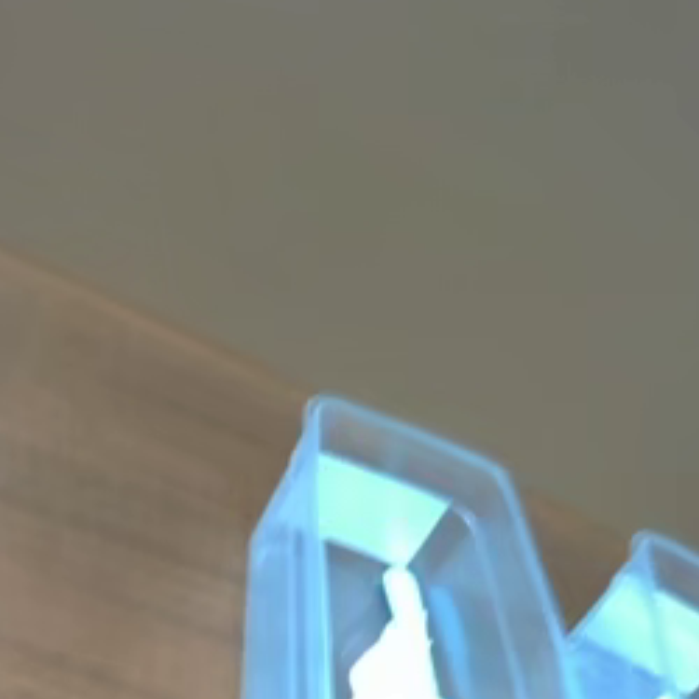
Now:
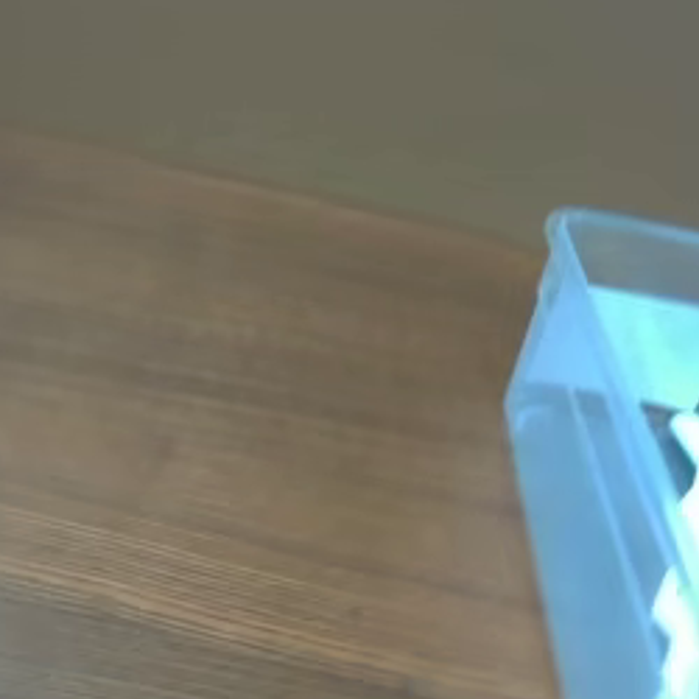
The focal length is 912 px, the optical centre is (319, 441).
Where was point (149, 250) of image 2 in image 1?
out of view
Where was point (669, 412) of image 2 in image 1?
[385, 566]
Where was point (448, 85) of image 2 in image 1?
[263, 243]
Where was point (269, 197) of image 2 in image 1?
[89, 299]
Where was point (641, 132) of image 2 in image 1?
[414, 317]
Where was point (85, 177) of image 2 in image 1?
out of view
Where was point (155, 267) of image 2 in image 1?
out of view
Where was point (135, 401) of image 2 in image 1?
out of view
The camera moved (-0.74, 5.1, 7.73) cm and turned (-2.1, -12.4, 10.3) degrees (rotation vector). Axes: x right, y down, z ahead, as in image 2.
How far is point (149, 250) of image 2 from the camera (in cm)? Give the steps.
In image 1: out of view, so can't triangulate
Estimated depth ≈ 50.7 cm
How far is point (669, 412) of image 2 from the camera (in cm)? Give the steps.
In image 1: (385, 566)
Lens distortion: small
Corrected for the turn = (385, 566) rotated by (2.1, 12.4, -10.3) degrees = (608, 504)
Disparity in y = 504 − 412 = 92 px
Pixels from centre = 504 − 441 = 63 px
Depth = (focal length × move down − pixels from centre × move ahead) / disparity = (912 × 5.1 − 63 × 7.73) / 92 = (4651.2 − 486.99) / 92 = 4164.21 / 92 = 45.3 cm
